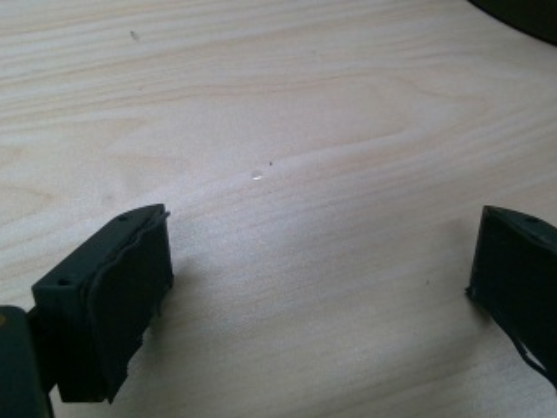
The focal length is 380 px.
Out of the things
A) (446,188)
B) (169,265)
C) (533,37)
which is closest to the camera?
(169,265)

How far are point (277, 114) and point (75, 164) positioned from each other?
0.071m

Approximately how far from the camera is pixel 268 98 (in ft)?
0.457

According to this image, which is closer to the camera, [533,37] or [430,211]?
[430,211]

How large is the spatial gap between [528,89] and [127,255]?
149mm

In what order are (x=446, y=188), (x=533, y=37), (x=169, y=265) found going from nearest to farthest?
(x=169, y=265) < (x=446, y=188) < (x=533, y=37)

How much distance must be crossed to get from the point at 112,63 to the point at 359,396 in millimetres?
146

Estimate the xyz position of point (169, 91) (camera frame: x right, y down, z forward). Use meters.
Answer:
(-0.040, -0.044, 0.142)

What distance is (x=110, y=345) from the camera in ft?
0.217

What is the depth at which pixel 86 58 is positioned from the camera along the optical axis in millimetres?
151

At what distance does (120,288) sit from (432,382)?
0.260 ft

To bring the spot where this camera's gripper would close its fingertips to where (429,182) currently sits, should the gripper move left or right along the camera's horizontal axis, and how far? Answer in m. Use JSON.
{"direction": "right", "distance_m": 0.036}

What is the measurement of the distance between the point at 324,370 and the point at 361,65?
111 mm

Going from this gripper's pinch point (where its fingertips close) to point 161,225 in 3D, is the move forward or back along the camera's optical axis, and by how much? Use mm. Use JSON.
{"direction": "back", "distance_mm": 26}

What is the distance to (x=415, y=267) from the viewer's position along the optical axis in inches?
4.31

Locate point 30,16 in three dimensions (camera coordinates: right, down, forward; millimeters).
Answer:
(-106, -82, 164)

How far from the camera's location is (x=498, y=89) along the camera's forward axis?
0.138 metres

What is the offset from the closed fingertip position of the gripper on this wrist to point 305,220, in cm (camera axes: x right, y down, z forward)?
(-0.5, -0.4, 0.4)

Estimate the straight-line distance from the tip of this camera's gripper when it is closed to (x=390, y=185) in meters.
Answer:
0.029

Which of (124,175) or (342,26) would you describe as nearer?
(124,175)

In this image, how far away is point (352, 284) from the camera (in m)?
0.108

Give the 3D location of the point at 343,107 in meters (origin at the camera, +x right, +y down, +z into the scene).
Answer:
(0.024, -0.037, 0.137)

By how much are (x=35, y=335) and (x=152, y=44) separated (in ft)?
0.416

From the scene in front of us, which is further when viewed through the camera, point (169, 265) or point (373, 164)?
point (373, 164)

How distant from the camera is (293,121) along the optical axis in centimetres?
13.4

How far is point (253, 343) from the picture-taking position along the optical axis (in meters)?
0.102

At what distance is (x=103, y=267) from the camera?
2.66 inches
